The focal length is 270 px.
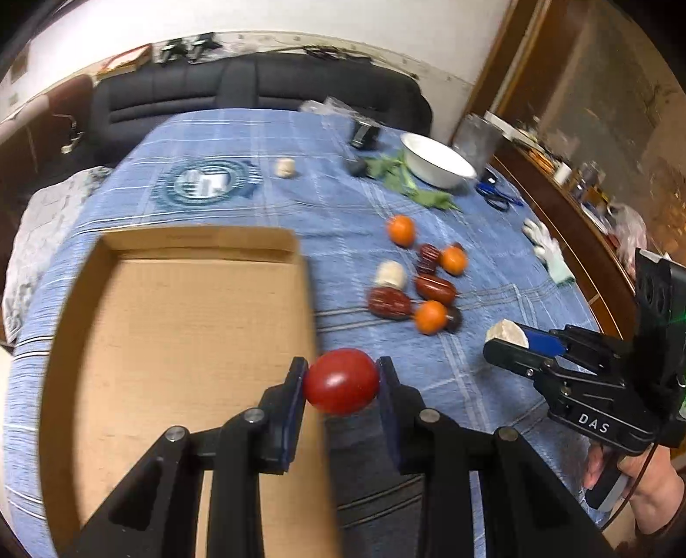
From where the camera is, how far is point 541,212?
2.301 feet

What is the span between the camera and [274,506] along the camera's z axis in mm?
119

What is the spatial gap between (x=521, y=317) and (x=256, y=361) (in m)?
0.32

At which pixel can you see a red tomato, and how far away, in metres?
(341, 381), 0.097 metres

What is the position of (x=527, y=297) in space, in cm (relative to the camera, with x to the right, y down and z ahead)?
(26.8, 2.3, 32.0)

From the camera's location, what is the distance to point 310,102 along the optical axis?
2.497ft

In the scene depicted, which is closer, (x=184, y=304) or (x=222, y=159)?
(x=184, y=304)

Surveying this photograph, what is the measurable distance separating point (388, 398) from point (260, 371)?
4.72 inches

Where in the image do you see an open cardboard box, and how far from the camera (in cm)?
[179,326], 18.0 cm

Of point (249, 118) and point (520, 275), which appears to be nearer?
point (520, 275)

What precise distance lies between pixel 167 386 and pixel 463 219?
441 millimetres

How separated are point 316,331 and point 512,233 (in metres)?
0.41

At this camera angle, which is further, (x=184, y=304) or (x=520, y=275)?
(x=520, y=275)

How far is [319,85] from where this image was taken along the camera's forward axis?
98.2 cm

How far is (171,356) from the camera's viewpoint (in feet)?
0.54

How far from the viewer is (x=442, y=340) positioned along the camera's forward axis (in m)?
0.24

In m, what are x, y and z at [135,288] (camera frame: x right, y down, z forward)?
(-0.185, 0.006, 0.187)

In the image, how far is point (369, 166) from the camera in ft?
1.31

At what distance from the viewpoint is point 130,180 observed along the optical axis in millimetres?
272
